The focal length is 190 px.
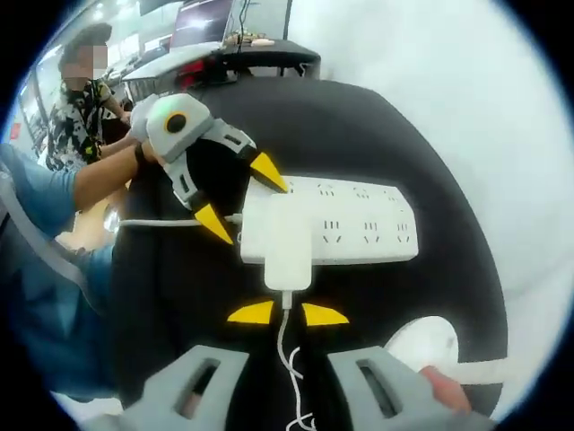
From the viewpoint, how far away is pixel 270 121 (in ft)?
1.057

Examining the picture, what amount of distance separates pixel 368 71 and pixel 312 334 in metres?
0.885

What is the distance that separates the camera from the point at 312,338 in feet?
0.239

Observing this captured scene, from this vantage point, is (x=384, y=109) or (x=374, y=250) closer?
(x=374, y=250)

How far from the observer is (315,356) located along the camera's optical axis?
61 millimetres

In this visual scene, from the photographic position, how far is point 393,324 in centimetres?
16.1

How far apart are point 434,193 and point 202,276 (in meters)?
0.395

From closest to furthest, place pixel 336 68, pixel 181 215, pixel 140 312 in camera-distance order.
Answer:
1. pixel 140 312
2. pixel 181 215
3. pixel 336 68

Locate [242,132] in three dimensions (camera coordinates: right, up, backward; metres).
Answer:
(-0.053, 0.096, -0.196)

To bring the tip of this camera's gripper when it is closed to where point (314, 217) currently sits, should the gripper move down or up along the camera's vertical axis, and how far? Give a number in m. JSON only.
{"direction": "up", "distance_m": 0.055}

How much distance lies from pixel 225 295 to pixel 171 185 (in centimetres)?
16.7

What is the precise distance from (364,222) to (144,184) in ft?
0.987

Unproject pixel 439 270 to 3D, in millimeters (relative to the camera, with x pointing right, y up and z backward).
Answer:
(213, -76, -199)

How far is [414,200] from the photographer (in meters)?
0.260

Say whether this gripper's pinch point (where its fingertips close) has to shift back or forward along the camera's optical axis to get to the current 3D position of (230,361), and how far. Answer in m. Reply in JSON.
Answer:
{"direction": "back", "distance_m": 0.075}

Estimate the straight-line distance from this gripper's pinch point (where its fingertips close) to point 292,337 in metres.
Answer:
0.061

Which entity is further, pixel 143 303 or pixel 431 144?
pixel 431 144

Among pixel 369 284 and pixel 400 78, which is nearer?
pixel 369 284

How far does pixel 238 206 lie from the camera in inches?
8.58

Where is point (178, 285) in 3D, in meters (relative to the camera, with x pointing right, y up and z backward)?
(-0.112, -0.071, -0.161)

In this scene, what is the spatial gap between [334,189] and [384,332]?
17.0 centimetres

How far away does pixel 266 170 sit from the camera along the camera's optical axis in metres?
0.183

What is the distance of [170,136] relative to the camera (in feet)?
0.501

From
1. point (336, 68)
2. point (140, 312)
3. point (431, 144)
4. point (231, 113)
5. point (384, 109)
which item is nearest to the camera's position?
point (140, 312)

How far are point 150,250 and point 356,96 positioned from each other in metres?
0.625

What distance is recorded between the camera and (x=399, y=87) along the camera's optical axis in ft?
1.461

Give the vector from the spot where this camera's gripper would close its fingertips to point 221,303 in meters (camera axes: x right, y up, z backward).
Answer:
(-0.075, -0.027, -0.033)
